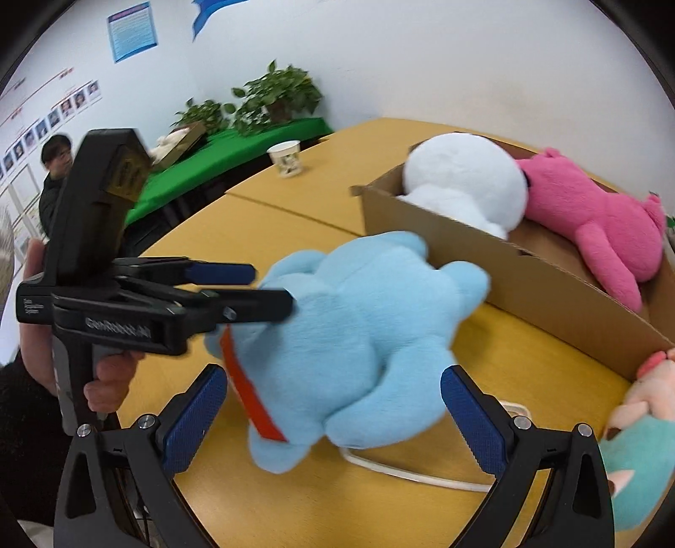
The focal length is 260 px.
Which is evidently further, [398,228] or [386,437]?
[398,228]

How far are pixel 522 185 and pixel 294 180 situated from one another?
17.18 inches

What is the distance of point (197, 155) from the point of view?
3.500 feet

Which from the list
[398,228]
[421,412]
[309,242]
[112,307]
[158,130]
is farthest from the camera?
[158,130]

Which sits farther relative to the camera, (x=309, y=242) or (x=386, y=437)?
(x=309, y=242)

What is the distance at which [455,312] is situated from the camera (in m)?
0.156

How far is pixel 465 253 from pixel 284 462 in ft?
0.723

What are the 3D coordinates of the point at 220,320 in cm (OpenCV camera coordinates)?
(-5.3, 1.3, 11.2)

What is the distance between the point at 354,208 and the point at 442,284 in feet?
0.854

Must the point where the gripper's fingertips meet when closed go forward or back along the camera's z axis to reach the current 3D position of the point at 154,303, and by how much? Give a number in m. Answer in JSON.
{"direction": "back", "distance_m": 0.036}

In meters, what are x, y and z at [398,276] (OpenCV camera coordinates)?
(0.039, -0.010, 0.157)

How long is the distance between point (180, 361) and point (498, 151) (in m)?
0.435

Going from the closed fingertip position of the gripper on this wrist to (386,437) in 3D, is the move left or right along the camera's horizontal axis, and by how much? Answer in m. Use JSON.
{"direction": "right", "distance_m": 0.028}

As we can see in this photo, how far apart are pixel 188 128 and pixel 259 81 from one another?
463 millimetres

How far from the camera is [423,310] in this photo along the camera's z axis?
0.149 metres

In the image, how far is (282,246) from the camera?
358mm

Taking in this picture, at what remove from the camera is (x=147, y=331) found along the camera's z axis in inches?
3.37

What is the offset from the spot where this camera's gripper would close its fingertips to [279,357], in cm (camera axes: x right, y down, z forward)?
(-3.2, 0.0, 0.9)

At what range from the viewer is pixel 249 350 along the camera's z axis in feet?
0.474

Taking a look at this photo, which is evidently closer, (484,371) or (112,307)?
(112,307)

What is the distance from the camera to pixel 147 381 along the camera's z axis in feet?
0.810

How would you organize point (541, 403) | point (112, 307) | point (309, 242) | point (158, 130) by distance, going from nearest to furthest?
point (112, 307) → point (541, 403) → point (309, 242) → point (158, 130)

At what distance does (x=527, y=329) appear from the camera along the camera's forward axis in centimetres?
20.7

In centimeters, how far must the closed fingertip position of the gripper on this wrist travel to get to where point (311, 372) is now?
1.7

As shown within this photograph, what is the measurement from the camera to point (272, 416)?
0.138 metres

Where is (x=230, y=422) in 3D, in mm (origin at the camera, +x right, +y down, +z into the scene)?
(-96, 120, 205)

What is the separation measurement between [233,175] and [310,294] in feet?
3.518
